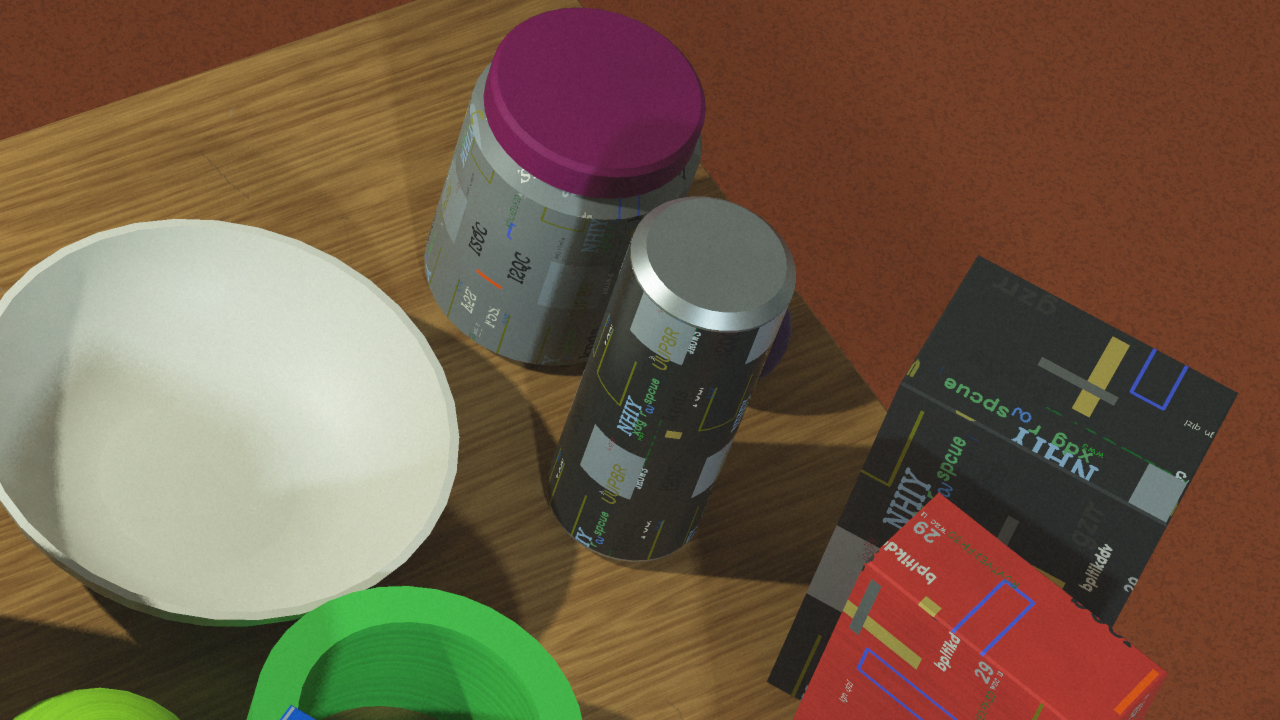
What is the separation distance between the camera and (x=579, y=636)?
60.81 inches

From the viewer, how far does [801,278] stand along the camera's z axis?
2.658 metres

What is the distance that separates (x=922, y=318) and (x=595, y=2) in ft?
0.900

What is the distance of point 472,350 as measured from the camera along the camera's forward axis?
5.269 feet

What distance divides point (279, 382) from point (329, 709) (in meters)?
0.125

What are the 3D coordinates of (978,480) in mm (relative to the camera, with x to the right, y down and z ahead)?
(102, 36, 1437)

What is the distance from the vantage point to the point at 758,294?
147.2cm

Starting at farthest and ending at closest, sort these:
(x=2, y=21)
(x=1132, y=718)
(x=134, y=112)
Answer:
1. (x=2, y=21)
2. (x=134, y=112)
3. (x=1132, y=718)

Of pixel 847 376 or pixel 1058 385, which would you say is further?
pixel 847 376

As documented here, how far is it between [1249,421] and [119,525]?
4.108 feet

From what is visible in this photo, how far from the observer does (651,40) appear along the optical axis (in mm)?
1566

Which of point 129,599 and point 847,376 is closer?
point 129,599

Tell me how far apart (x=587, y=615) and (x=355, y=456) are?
0.301 feet

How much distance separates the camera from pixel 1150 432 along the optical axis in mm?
1433

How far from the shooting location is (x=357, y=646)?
1.476m

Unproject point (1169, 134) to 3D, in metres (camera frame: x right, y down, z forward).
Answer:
(0.310, -0.132, 2.789)

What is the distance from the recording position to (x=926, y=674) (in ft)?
4.572
